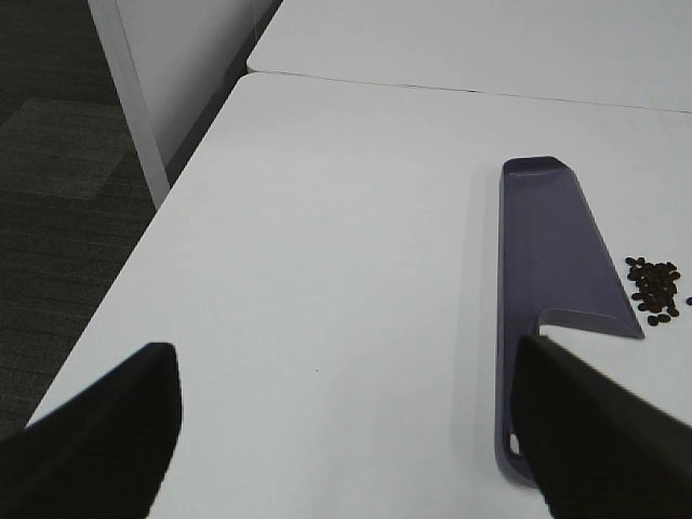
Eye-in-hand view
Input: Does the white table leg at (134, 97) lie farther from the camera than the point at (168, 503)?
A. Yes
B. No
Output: A
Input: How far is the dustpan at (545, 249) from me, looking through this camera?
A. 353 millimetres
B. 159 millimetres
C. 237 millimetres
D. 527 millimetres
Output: D
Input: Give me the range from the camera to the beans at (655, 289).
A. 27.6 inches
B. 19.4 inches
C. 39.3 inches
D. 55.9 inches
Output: B
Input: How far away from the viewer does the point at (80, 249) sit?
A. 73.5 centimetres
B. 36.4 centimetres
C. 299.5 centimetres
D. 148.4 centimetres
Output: D
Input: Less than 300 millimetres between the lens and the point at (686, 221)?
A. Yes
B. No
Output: B
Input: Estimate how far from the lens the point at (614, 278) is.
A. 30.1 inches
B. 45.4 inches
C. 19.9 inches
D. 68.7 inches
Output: C
